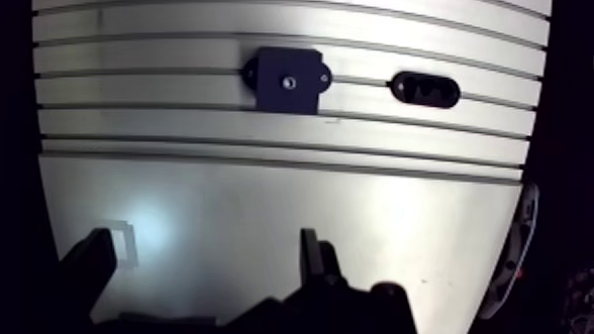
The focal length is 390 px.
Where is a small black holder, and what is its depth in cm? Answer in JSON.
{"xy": [286, 74], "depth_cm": 43.5}
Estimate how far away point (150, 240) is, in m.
0.600
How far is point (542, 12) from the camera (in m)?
0.439
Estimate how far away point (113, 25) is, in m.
0.472
